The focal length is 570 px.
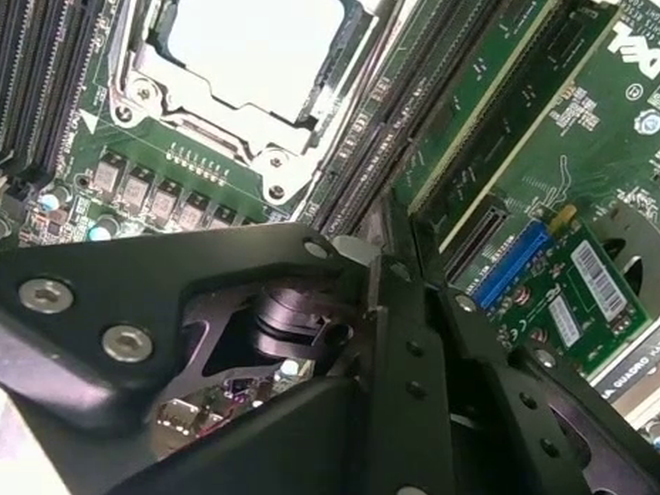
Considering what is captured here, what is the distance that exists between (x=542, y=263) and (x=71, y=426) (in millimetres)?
154

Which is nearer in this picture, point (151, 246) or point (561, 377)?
point (151, 246)

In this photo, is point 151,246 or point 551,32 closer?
point 151,246

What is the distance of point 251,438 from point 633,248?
4.94 inches

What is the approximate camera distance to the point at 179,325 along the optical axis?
82 mm

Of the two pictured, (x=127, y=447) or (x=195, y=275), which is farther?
(x=195, y=275)

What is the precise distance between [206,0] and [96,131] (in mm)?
62

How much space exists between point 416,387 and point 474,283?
0.133 meters

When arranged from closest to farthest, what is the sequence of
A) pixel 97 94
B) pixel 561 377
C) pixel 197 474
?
pixel 197 474 < pixel 561 377 < pixel 97 94

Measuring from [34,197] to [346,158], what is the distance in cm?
10.9

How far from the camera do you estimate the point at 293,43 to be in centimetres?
16.8

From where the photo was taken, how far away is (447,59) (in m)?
0.171

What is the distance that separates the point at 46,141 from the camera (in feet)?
0.640

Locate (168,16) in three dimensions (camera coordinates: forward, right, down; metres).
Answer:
(0.169, -0.047, -0.068)

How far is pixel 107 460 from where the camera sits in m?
0.069

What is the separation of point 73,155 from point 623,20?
0.183m

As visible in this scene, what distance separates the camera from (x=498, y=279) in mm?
202

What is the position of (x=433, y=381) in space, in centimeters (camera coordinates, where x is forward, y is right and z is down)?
(8.9, 1.7, 2.2)

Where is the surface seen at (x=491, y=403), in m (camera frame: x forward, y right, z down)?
(0.094, 0.028, 0.027)

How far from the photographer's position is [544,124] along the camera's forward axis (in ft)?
0.591

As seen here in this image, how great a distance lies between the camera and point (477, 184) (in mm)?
169

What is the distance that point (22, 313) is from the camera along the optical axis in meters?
0.071

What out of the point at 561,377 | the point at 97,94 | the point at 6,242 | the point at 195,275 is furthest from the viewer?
the point at 6,242
